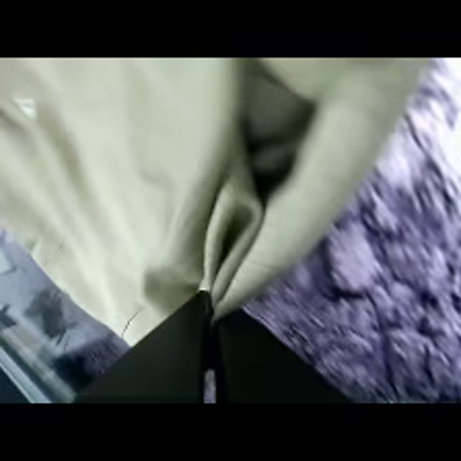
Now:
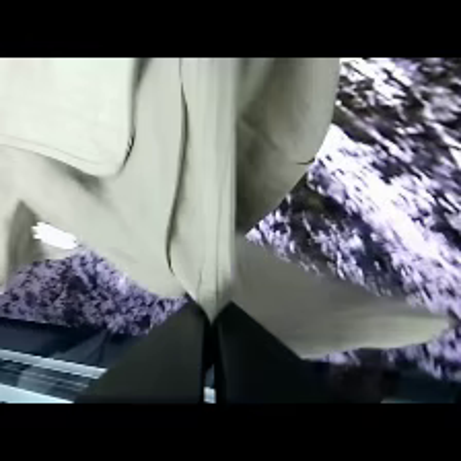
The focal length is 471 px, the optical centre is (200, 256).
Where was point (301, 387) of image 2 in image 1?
on the gripper
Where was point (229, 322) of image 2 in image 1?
on the gripper
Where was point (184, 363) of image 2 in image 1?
on the gripper
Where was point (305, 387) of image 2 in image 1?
on the gripper
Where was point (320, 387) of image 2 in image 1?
on the gripper
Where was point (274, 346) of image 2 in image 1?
on the gripper
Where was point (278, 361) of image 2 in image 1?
on the gripper
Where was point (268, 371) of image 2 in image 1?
on the gripper
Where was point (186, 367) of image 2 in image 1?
on the gripper
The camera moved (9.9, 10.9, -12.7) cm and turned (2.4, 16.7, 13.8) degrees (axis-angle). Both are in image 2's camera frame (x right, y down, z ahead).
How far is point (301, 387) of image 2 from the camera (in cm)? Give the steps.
Match in image 1: it moves with the camera, so can't triangulate
Estimated depth ≈ 9.9 cm
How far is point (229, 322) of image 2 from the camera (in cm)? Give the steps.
Match in image 1: it moves with the camera, so can't triangulate
Estimated depth ≈ 13.4 cm
